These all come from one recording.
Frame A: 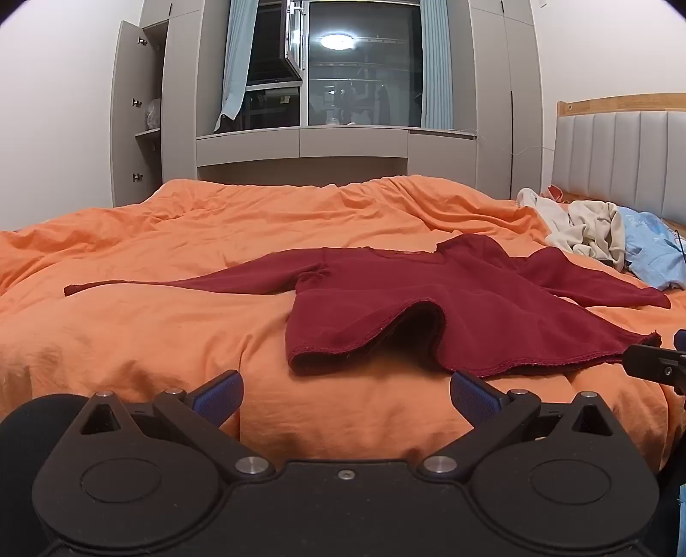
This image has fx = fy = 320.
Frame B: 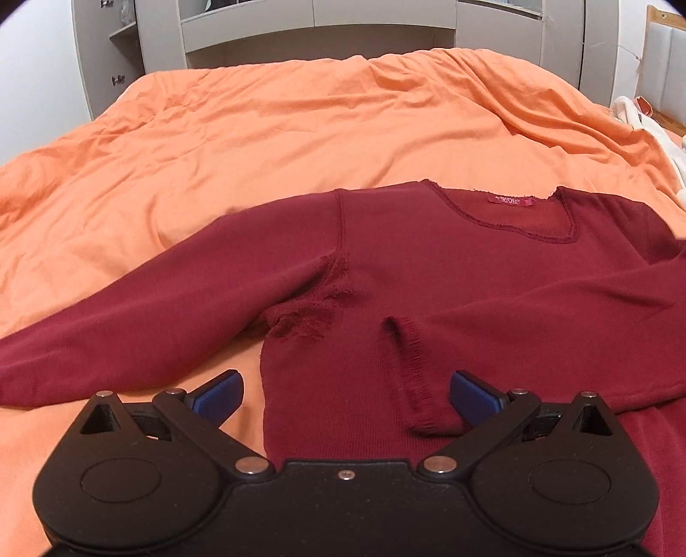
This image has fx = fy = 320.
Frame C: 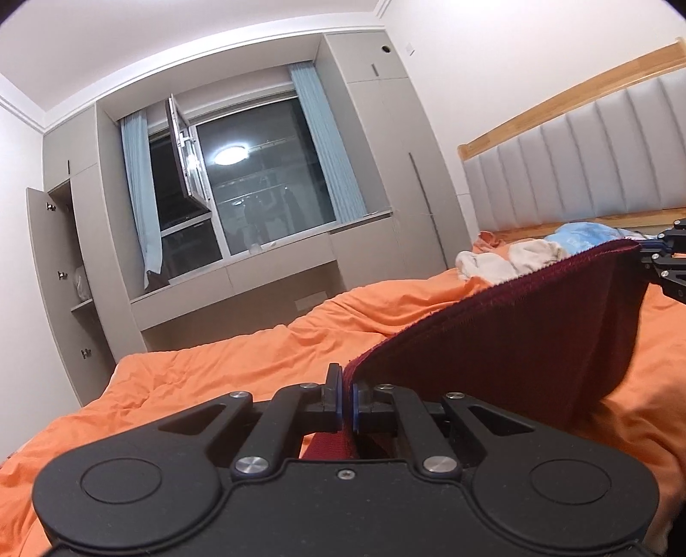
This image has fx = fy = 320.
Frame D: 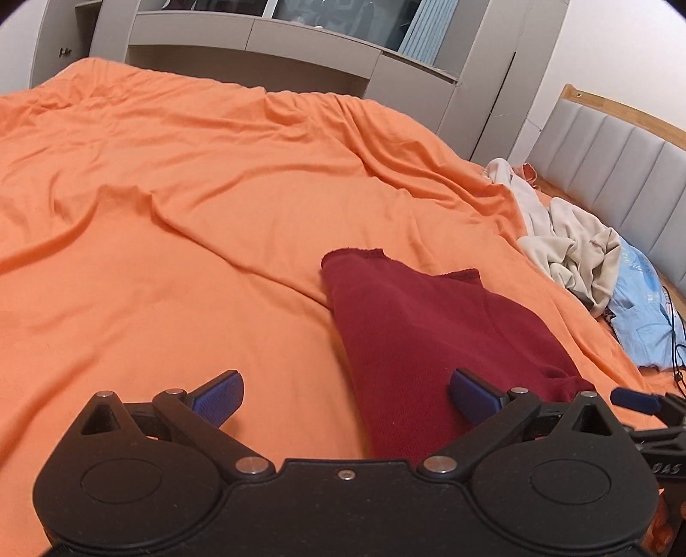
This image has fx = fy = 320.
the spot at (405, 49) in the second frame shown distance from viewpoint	4.1 feet
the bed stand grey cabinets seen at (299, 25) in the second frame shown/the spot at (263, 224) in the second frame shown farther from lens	The bed stand grey cabinets seen at (299, 25) in the second frame shown
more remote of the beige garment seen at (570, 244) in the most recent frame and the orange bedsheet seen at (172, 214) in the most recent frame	The beige garment
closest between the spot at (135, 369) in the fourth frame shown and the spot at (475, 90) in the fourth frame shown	The spot at (135, 369) in the fourth frame shown
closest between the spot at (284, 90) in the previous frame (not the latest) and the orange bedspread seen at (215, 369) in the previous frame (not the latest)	The orange bedspread seen at (215, 369) in the previous frame (not the latest)
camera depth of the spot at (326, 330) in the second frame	0.6 feet
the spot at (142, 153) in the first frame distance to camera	6.0 feet
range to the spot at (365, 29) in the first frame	7.2 feet
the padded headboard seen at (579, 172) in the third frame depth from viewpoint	3.1 feet
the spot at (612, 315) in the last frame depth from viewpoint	1.6 feet
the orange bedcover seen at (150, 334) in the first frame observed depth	0.7 feet
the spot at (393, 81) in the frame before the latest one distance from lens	6.7 feet
